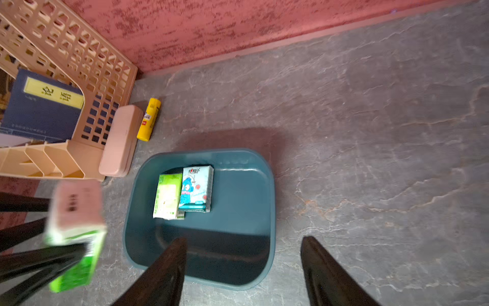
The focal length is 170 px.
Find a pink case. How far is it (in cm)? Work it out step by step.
Pixel: (118, 154)
Edge pixels: (111, 176), (131, 105)
Span in pixels = √((131 − 111)² + (176 − 105)²) = 74 px
Actual span ≈ 16.4 cm
Distance = focal length × actual span / span in pixels = 170 × 16.4 / 74 = 37.7 cm
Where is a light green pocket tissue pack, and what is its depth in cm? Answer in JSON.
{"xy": [75, 224], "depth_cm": 12.4}
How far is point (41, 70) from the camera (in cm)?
38.6
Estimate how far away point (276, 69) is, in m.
0.349
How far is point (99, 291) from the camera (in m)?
0.337
